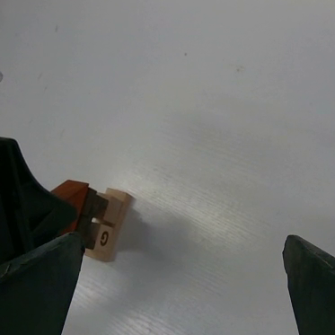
1. Is the tower at (108, 229) within a radius of 10 centimetres around the gripper fingertips? (Y/N)
N
